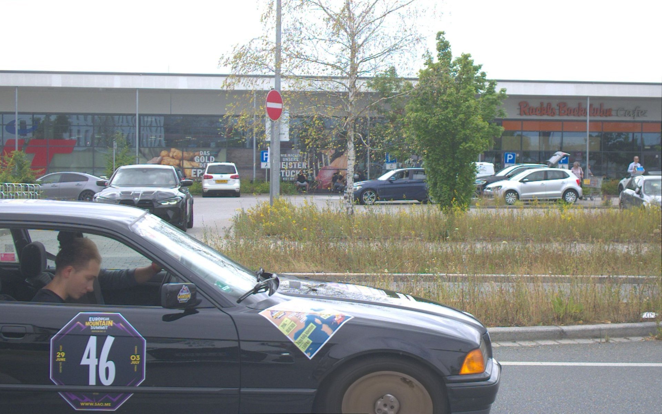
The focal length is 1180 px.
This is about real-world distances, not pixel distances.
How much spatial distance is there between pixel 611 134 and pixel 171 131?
88.3 ft

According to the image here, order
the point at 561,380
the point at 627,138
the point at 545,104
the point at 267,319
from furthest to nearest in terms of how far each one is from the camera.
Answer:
the point at 627,138, the point at 545,104, the point at 561,380, the point at 267,319

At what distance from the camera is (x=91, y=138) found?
68.2m

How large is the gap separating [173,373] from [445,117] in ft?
79.1

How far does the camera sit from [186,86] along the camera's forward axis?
211ft

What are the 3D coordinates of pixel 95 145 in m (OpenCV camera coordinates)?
(-13.44, -3.28, 68.13)

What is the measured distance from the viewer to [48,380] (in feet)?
18.2

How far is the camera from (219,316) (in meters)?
5.89

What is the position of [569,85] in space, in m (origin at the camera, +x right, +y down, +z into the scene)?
(13.69, -6.64, 67.10)

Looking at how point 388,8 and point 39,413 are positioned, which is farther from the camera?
point 388,8

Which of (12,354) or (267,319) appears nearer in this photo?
(12,354)

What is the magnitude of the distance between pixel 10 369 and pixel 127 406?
0.58m

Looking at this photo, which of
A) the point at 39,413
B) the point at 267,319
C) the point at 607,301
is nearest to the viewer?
the point at 39,413

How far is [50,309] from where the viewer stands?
6.90 m

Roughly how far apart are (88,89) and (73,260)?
62202mm

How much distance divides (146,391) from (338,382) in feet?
3.02

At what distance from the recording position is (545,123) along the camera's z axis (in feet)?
235

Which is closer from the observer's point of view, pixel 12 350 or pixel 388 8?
pixel 12 350

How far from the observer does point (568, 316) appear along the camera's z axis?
10367 millimetres

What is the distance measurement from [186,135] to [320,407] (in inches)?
2513

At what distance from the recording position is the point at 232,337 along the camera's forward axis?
18.7ft

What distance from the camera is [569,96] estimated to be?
68330 mm

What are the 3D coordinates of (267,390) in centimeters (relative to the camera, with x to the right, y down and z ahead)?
(-30, 90, 569)
